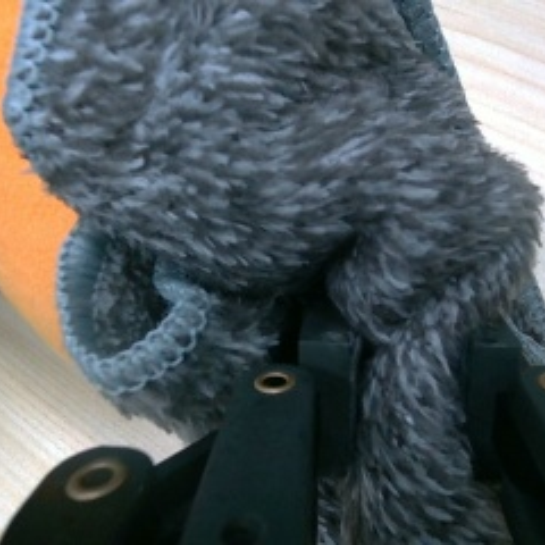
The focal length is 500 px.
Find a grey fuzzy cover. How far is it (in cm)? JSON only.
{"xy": [248, 132], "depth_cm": 7.3}
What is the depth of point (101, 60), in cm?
7.1
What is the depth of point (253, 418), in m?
0.06
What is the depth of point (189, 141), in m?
0.07
